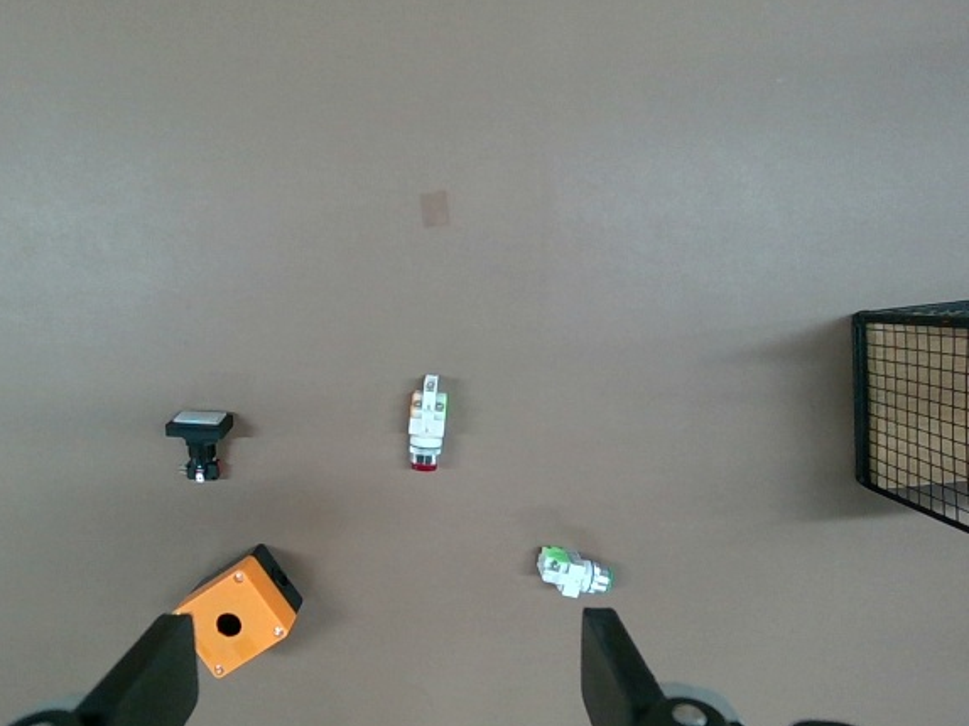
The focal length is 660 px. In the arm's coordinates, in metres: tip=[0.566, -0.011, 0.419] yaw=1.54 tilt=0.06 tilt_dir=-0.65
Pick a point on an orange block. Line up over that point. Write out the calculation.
Orange block: pixel (243, 612)
Where the gripper would land: (438, 387)
Offset right in the image ≈ -0.167 m
Offset up in the image ≈ -0.183 m
Image right, in the arm's axes = (cos(yaw), sin(yaw)) = (cos(1.54), sin(1.54)) = (0.031, 1.000)
Image up, in the arm's axes = (-sin(yaw), cos(yaw)) = (-1.000, 0.031)
Move = offset right * image right + offset up * image up = -0.167 * (0.031, 1.000) + (-0.183) * (-1.000, 0.031) = (0.178, -0.173) m
Goal = tip + move = (0.566, -0.011) + (0.178, -0.173) = (0.744, -0.184) m
Length of the move = sqrt(0.178^2 + (-0.173)^2) = 0.248 m
Lined up already (within 0.02 m)? 0.248 >= 0.02, so no
